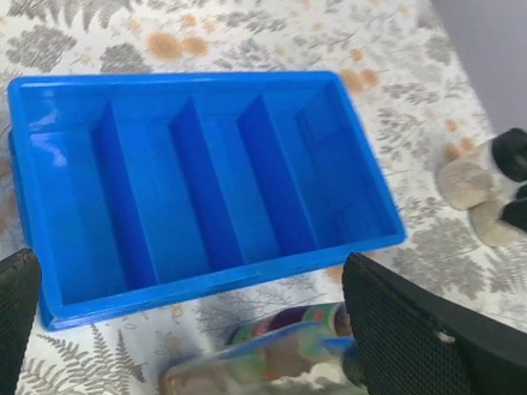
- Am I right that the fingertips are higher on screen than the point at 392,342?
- Yes.
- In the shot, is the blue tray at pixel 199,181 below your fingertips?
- No.
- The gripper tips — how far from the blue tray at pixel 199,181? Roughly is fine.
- 14in.
